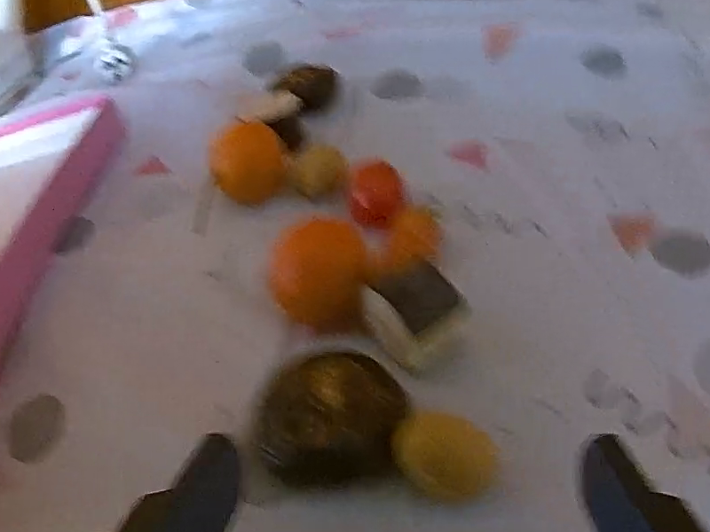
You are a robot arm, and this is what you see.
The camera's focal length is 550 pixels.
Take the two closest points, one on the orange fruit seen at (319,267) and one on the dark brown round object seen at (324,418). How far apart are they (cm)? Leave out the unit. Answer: 2.7
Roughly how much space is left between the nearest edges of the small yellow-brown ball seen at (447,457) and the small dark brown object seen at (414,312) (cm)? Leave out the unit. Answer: 2.4
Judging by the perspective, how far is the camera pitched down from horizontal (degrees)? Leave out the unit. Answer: 44
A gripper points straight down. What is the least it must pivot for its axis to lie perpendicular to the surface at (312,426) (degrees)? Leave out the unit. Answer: 14
